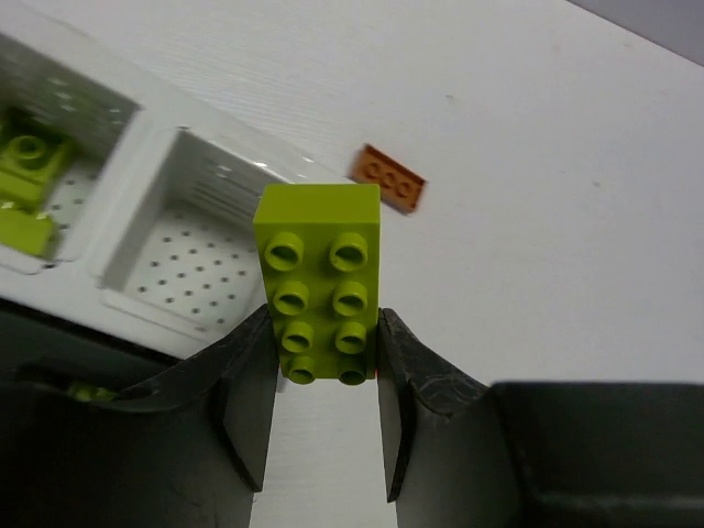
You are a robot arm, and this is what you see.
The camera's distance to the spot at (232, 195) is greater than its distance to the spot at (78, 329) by 8 cm.
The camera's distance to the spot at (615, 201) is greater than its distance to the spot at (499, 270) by 8 cm.
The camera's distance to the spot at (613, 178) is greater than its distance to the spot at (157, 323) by 33 cm.
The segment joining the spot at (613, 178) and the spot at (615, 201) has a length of 3 cm.
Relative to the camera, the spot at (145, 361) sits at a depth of 17 cm.
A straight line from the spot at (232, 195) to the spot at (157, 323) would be 9 cm long.
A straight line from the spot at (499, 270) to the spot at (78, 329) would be 36 cm long.
